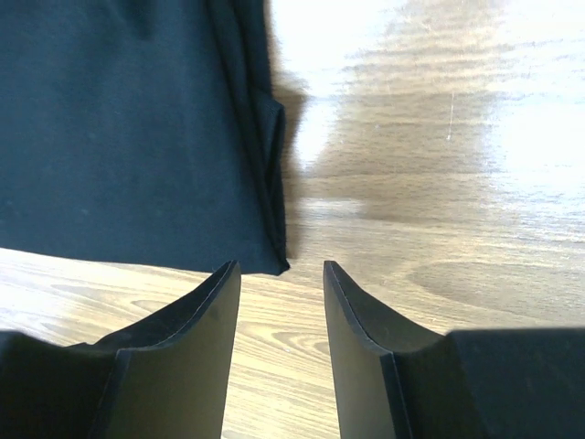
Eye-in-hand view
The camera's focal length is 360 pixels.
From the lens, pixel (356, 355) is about 2.5 inches away.
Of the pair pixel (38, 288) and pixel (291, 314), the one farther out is pixel (38, 288).
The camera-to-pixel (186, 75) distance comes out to 5.6 inches.
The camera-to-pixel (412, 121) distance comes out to 5.4 inches.
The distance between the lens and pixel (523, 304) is 6.4 inches.
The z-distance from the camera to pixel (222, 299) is 4.2 inches.
